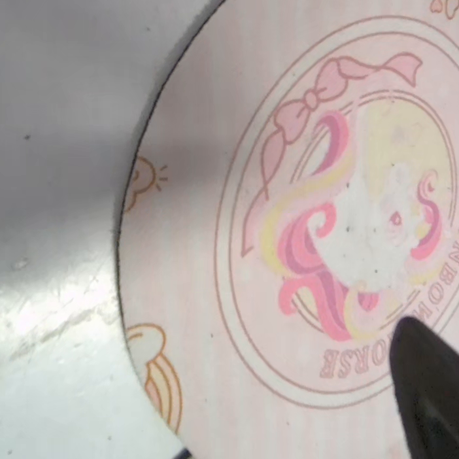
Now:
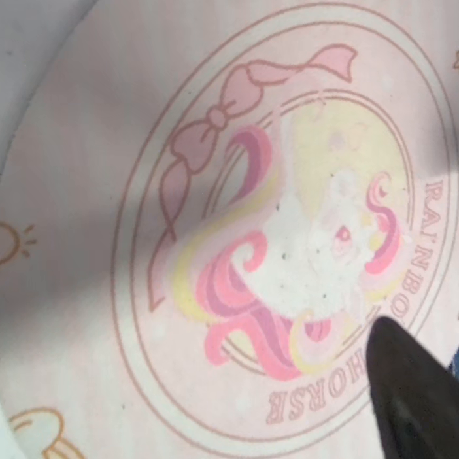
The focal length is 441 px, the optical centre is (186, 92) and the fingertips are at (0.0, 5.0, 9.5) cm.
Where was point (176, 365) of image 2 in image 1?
[255, 308]
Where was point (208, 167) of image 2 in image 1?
[299, 140]
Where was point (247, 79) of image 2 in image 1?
[337, 71]
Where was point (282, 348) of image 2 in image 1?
[338, 311]
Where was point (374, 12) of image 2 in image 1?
[439, 30]
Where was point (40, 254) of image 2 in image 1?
[168, 190]
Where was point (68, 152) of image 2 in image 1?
[200, 111]
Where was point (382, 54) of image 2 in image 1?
[441, 67]
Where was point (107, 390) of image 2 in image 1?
[201, 318]
